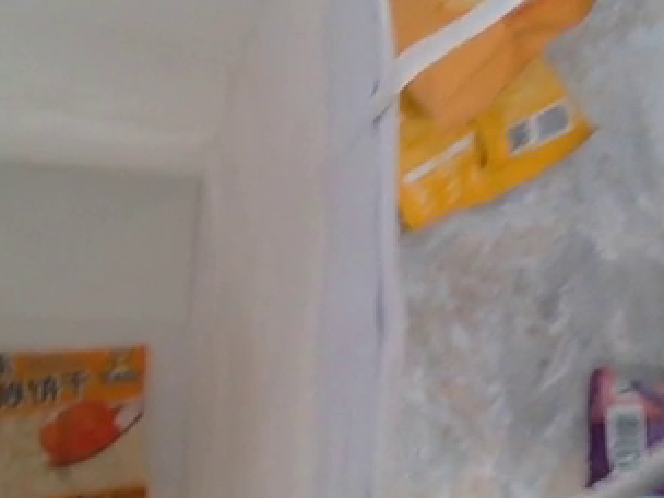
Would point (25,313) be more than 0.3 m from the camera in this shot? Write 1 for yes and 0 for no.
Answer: 1
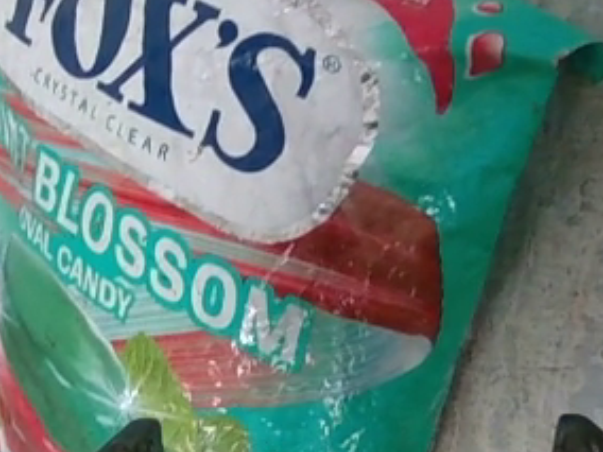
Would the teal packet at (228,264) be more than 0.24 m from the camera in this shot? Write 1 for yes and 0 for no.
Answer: 0
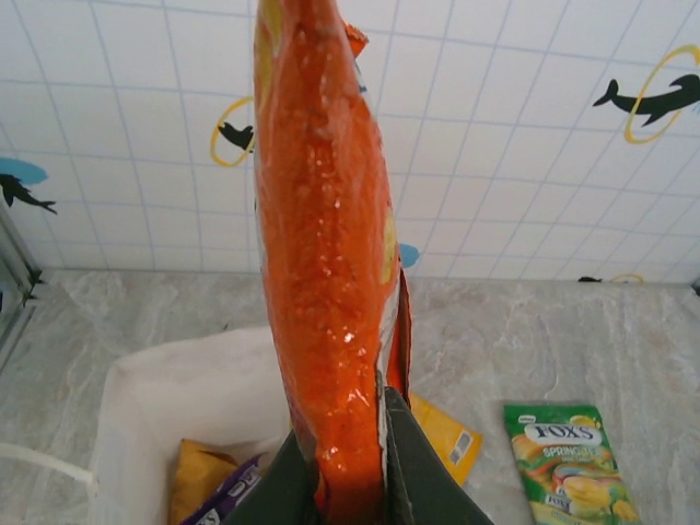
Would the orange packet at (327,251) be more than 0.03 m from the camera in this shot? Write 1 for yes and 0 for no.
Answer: 1
